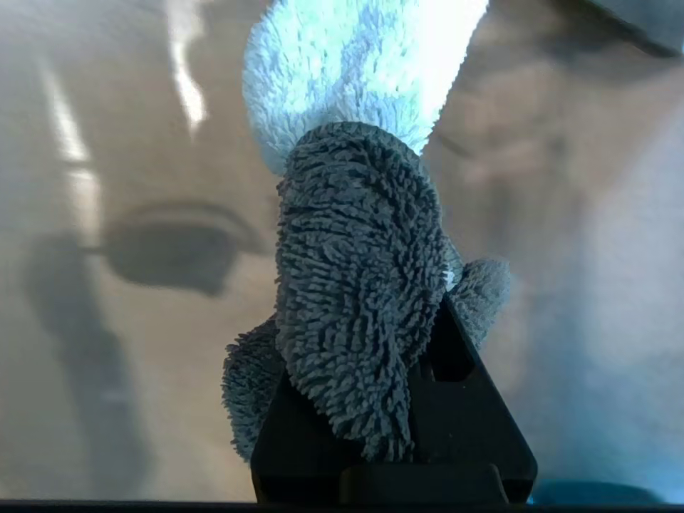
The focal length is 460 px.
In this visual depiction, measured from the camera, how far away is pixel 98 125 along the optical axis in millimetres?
306

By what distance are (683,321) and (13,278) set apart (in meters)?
0.667

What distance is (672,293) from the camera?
518 mm

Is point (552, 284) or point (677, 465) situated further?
point (677, 465)

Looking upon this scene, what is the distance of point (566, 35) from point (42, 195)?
0.404 metres

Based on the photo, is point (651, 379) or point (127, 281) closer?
point (127, 281)

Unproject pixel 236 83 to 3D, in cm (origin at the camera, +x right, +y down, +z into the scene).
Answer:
(-7.3, -12.0, 32.1)

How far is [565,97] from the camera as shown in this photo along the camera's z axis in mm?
388

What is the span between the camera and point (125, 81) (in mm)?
301

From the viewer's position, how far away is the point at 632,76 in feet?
1.289

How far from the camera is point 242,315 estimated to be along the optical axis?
1.267 ft

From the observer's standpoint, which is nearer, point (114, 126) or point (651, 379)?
point (114, 126)

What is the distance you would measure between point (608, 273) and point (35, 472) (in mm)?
567

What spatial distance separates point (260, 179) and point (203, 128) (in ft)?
0.178

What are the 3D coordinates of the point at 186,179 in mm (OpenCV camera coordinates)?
(-113, -56, 334)

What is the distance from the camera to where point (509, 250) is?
0.436 m

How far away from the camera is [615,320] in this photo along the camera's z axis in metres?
0.509
